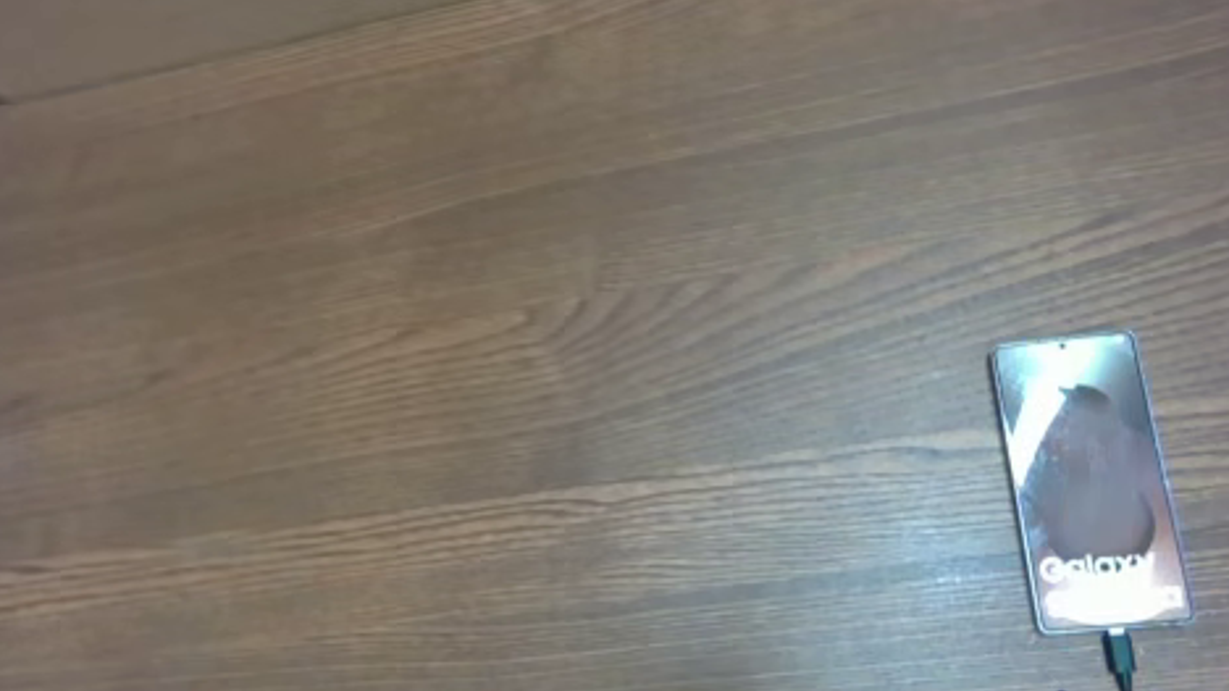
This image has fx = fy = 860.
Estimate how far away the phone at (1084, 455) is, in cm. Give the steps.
Physical span: about 16.3 cm
Edge pixels: (1063, 339), (1116, 625)
Span in pixels = sqrt((1116 - 1063)^2 + (625 - 339)^2) = 291 px
Depth = focal length * physical span / span in pixels = 860 * 16.3 / 291 = 48.2 cm
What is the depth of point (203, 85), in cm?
65.2
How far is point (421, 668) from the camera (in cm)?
51.2
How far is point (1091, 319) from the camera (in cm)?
49.8
